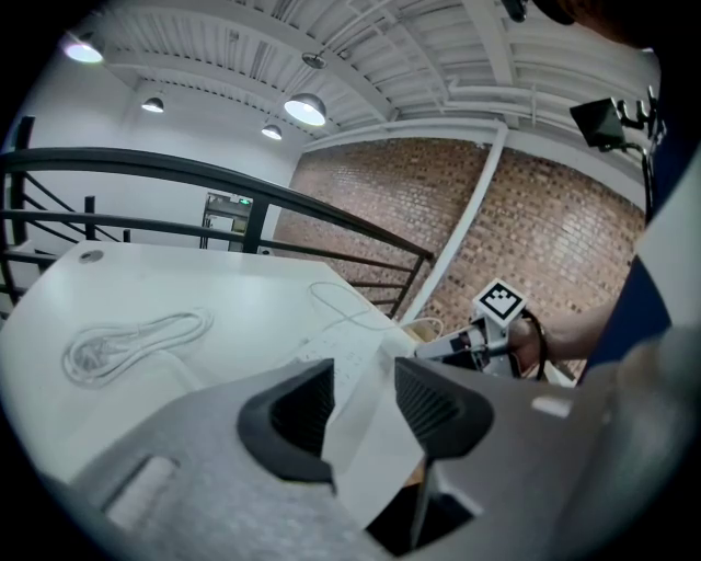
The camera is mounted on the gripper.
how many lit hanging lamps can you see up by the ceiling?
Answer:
four lamps
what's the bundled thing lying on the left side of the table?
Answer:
it's a coiled white cable.
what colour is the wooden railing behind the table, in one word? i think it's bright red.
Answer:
black
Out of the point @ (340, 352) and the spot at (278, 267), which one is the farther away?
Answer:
The spot at (278, 267).
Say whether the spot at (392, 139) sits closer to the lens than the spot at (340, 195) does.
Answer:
Yes.
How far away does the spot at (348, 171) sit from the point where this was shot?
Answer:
About 9 ft.
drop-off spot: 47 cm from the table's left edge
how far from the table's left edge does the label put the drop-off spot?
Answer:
47 cm
